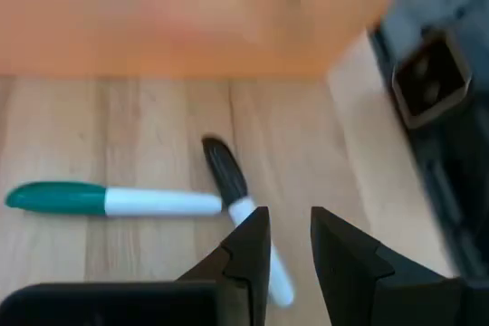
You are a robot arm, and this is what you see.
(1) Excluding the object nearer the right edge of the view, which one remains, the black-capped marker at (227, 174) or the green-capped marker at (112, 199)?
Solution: the green-capped marker
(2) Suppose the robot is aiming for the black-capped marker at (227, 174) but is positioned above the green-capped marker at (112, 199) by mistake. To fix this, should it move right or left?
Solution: right
